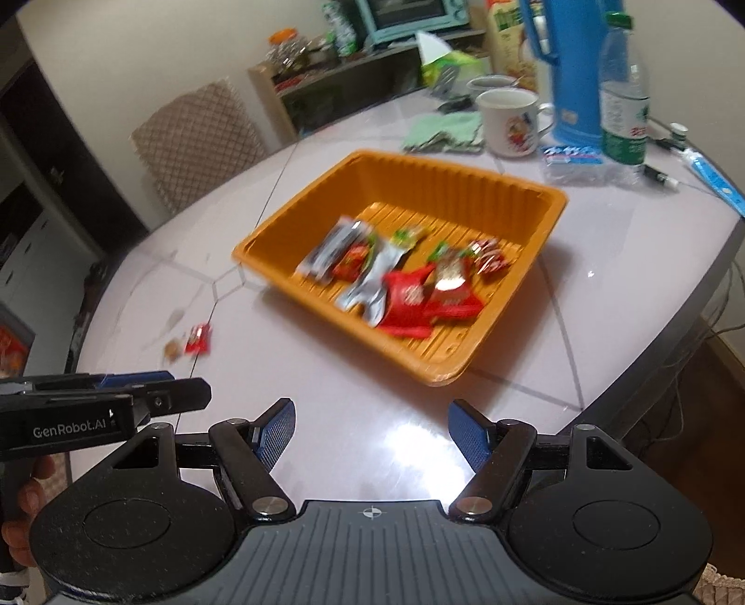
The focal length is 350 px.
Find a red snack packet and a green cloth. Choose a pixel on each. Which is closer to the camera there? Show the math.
Red snack packet: at (404, 318), depth ≈ 29.5 cm
Green cloth: at (456, 131), depth ≈ 46.3 cm
Comparison: 29.5 < 46.3
Closer to the camera: red snack packet
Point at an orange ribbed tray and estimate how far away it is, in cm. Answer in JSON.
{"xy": [391, 192], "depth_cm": 40.7}
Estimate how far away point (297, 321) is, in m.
0.358
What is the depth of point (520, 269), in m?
0.230
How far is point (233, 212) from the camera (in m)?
0.562
